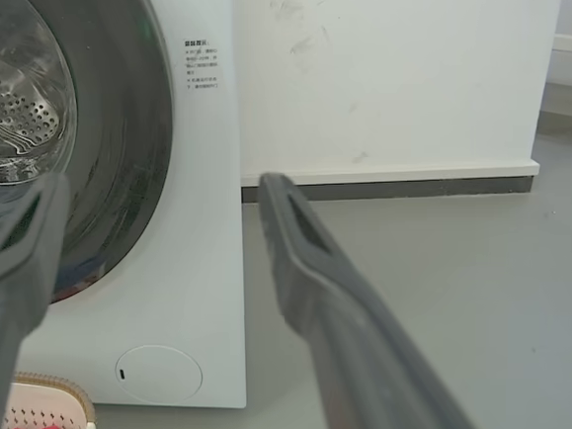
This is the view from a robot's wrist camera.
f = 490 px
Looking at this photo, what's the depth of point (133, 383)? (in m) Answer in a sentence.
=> Point (133, 383) appears at a camera distance of 0.649 m.
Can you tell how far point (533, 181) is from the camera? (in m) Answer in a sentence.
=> From where the picture was taken, point (533, 181) is about 1.318 m away.
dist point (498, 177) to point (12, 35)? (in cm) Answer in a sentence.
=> The Euclidean distance from point (498, 177) to point (12, 35) measures 109.9 cm.
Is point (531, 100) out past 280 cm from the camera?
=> no
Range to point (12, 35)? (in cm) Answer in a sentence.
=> Measured from the camera, point (12, 35) is 42.7 cm away.
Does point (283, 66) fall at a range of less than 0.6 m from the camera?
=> no
